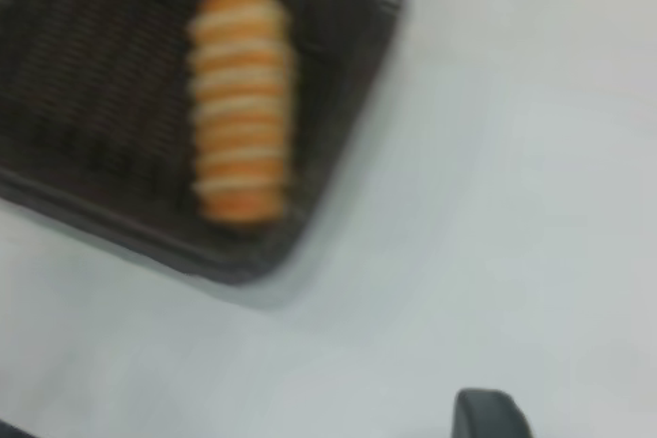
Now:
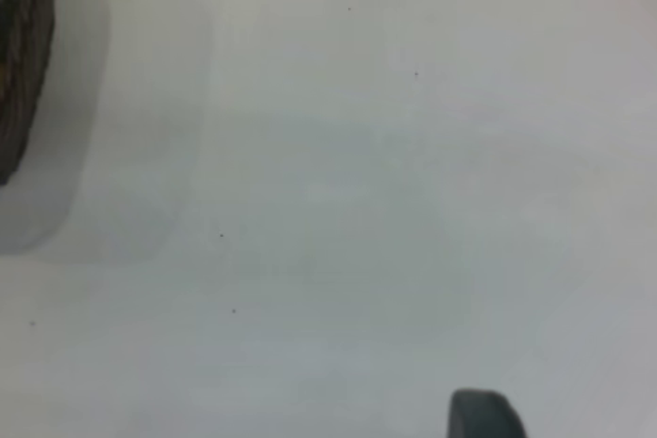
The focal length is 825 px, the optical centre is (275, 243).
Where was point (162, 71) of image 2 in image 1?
[437, 169]
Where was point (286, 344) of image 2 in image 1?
out of view
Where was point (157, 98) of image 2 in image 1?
[424, 198]
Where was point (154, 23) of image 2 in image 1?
[444, 113]
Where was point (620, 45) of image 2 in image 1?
out of view
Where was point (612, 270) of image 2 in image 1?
out of view
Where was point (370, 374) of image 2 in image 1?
out of view
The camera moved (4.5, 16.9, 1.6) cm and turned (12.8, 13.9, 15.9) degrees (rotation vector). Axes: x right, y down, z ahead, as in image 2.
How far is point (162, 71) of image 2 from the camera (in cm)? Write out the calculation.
Match in image 1: (437, 169)
Lens distortion: small
With the camera's turn undone = (437, 169) rotated by (-12.8, -13.9, -15.9) degrees = (236, 339)
Shift in y = 339 - 71 = 268 px
Pixels from centre = 339 - 243 = 96 px
Depth = (focal length * move down - pixels from centre * move ahead) / shift = (825 * 16.9 - 96 * 1.6) / 268 = (13942.5 - 153.6) / 268 = 13788.9 / 268 = 51.5 cm
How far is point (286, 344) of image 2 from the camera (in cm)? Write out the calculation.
Match in image 1: out of view, so can't triangulate
Estimated depth ≈ 44.1 cm
